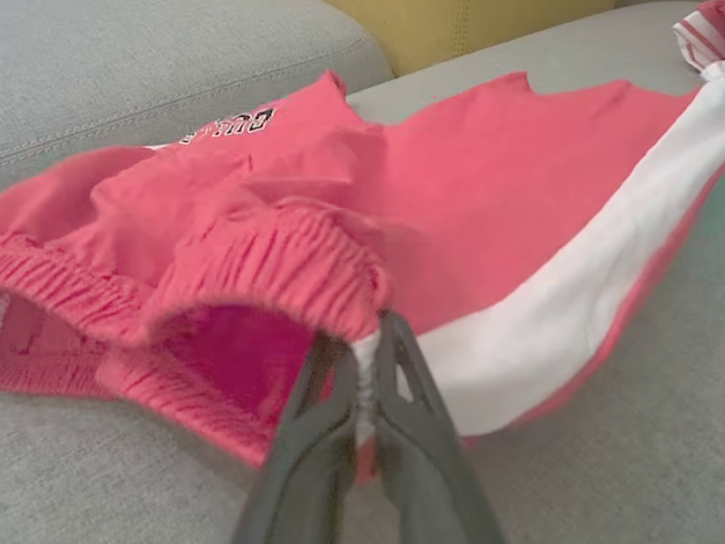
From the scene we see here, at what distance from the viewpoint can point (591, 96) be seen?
29.1cm

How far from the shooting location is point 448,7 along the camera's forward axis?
59.1cm

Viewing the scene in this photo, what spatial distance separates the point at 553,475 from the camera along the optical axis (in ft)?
0.565

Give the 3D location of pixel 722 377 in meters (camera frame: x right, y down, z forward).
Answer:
(0.128, 0.038, 0.199)

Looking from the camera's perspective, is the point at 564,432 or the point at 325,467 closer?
the point at 325,467

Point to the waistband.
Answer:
(268, 266)

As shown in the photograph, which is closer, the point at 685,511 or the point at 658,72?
the point at 685,511

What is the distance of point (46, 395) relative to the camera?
0.198 metres

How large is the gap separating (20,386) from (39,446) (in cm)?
2.6

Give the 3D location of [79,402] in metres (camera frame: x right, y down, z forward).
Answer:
(-0.099, 0.045, 0.195)

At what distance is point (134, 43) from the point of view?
1.667 ft

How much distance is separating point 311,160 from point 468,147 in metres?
0.085

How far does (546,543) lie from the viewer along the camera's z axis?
158 millimetres

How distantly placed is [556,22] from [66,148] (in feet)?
1.779

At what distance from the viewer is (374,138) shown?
0.916 ft

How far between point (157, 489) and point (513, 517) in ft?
0.350

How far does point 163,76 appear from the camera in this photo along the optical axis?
48.9 cm

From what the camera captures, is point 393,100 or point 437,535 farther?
point 393,100
